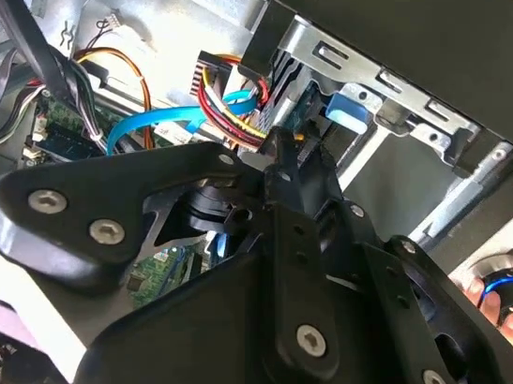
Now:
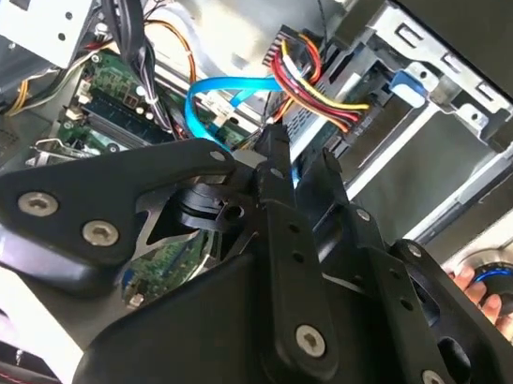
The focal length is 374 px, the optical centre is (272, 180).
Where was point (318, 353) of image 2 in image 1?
on the gripper
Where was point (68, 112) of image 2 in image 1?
[25, 151]
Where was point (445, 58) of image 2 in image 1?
[380, 76]
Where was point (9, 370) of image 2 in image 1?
out of view
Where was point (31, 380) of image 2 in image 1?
out of view
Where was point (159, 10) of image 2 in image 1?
[105, 36]
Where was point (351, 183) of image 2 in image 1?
hidden
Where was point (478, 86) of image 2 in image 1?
[428, 105]
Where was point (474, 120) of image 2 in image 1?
[433, 141]
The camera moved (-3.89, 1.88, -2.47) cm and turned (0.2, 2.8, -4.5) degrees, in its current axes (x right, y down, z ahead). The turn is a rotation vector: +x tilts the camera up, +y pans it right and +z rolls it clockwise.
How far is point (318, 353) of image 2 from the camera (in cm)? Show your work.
Match in image 1: it moves with the camera, so can't triangulate
Estimated depth ≈ 6.2 cm
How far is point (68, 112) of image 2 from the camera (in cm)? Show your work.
Match in image 1: (25, 151)
Lens distortion: small
Corrected for the turn = (25, 151) rotated by (-0.2, -2.8, 4.5) degrees = (1, 131)
Shift in x = 1 - 68 = -67 px
Pixels from centre = 1 - 272 = -271 px
Depth = (focal length · move right - pixels from centre · move ahead) / shift = (374 · (-3.89) - (-271) · (-2.47)) / (-67) = (-1454.86 - 669.37) / (-67) = -2124.23 / (-67) = 31.7 cm
